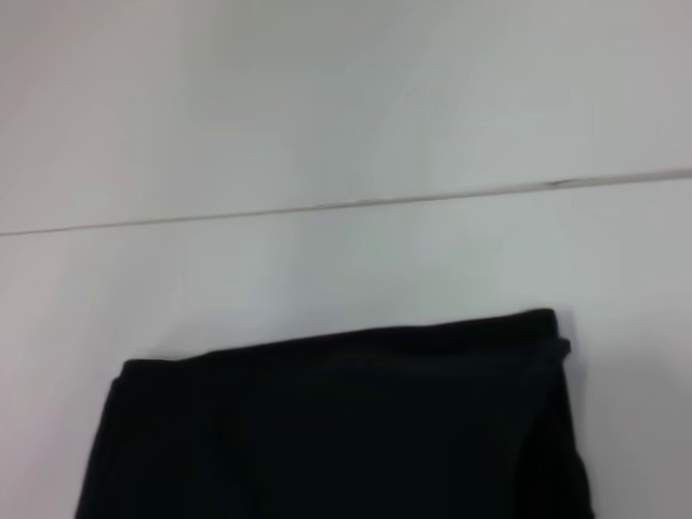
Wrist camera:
1. Does the surface at column 191, row 257 lie beyond 600 mm of the camera? Return a boolean.
False
2. Does the shirt located at column 336, row 434 lie beyond 500 mm of the camera? Return a boolean.
False
3. Does the surface at column 506, row 471 lie beyond 500 mm of the camera? Return a boolean.
False
4. Does the surface at column 534, row 124 lie beyond 500 mm of the camera? Return a boolean.
False
5. Does the surface at column 204, row 124 lie beyond 200 mm of the camera? Return a boolean.
True
6. Does the surface at column 69, row 320 lie beyond 300 mm of the camera? Return a boolean.
True
